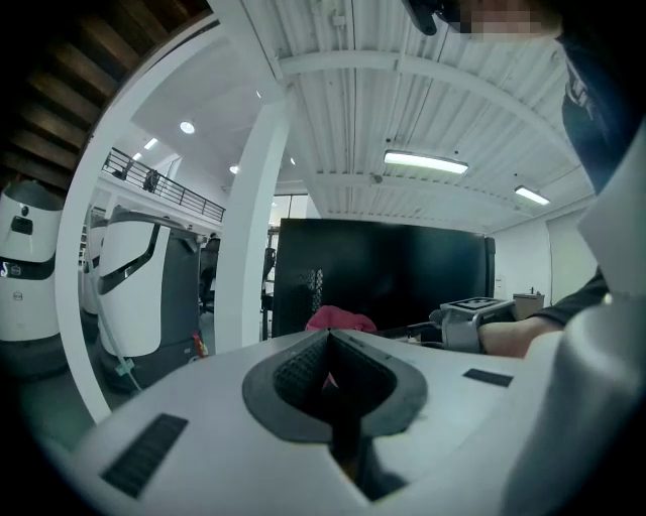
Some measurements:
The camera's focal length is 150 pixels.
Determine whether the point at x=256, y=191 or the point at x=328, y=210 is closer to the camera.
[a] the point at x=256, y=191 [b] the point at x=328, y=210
a
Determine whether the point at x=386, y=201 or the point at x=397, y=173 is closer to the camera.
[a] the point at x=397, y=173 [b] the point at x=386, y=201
a
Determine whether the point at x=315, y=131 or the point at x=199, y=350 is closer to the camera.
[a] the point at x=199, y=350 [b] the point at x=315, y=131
a
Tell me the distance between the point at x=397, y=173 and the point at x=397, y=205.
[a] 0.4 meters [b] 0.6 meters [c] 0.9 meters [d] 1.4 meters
d
